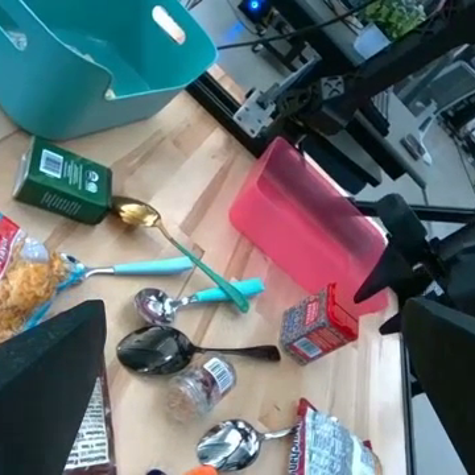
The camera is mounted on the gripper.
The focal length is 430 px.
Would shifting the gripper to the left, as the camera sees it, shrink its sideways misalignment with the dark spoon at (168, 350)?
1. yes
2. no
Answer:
1. yes
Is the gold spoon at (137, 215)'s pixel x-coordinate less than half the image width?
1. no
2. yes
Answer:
2. yes
